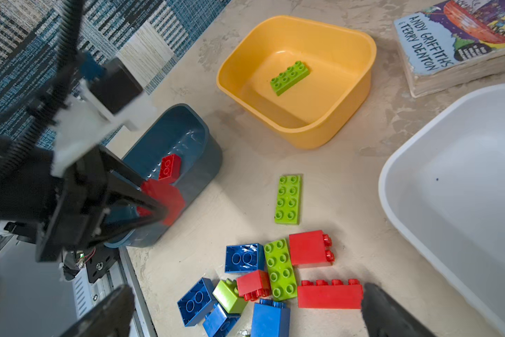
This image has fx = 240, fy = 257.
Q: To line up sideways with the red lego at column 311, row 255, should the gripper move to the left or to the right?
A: right
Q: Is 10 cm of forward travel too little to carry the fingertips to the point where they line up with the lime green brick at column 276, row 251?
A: Yes
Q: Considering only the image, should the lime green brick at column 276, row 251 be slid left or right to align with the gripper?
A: left
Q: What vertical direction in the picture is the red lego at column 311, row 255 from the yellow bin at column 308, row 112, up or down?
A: down
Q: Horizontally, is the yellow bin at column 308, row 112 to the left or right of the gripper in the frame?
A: right
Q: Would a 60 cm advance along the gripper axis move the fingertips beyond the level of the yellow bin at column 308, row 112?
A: Yes
